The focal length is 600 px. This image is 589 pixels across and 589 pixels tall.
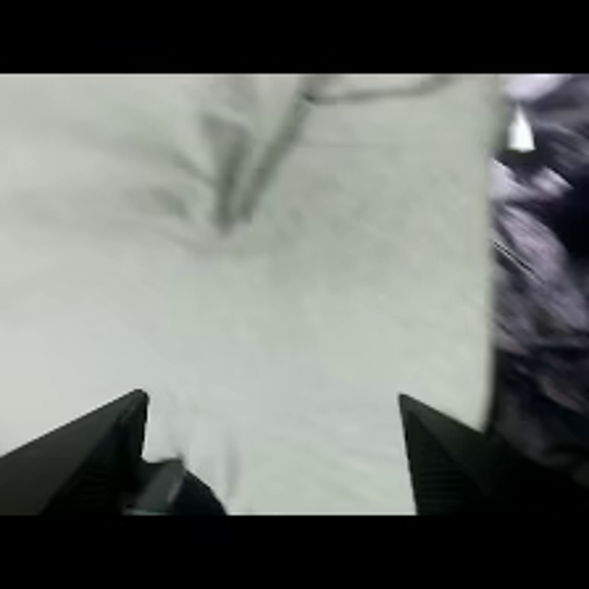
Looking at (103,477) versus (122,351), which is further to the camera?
(122,351)

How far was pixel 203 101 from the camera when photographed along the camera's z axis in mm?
321

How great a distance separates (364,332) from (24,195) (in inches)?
10.65

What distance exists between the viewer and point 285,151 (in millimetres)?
307

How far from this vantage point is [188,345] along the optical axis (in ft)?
1.394

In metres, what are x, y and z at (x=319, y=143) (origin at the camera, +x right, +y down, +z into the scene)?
(0.030, -0.089, 0.293)

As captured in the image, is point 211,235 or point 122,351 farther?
point 122,351

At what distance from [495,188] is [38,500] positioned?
22.4 cm

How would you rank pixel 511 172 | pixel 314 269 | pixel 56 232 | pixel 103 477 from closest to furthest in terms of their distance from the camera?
1. pixel 103 477
2. pixel 511 172
3. pixel 314 269
4. pixel 56 232

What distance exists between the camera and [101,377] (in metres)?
0.510

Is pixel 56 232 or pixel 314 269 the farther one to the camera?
pixel 56 232

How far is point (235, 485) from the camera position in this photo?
484mm

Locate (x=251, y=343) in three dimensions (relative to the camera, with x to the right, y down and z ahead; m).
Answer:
(-0.004, 0.010, 0.389)

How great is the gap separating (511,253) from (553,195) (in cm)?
3.1

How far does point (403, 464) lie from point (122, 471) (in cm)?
26.0

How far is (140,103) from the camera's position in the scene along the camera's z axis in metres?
0.347

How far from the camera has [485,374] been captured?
1.008 feet

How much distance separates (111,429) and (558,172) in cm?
20.3

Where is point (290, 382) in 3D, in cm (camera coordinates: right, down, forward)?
(2.1, 3.6, 38.7)

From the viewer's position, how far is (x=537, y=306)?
0.898 ft

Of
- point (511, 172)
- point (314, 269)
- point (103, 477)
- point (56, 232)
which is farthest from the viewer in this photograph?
point (56, 232)

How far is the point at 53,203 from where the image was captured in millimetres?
428

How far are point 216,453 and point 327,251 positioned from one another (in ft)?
0.716
